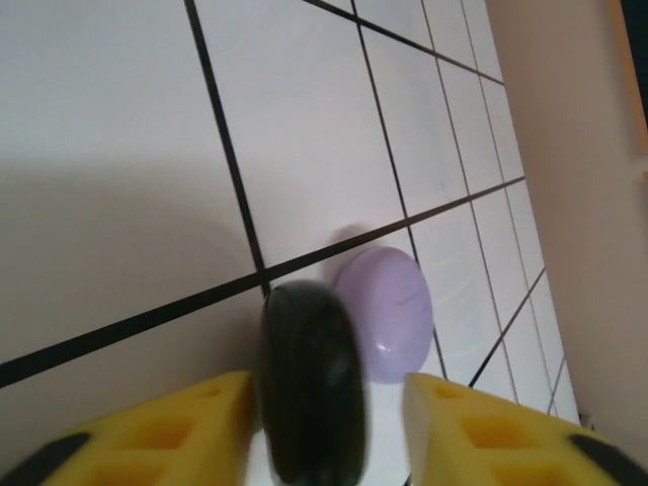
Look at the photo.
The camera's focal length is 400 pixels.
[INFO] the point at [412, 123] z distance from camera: 22.1 cm
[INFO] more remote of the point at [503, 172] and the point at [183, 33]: the point at [503, 172]
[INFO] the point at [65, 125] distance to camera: 8.4 cm
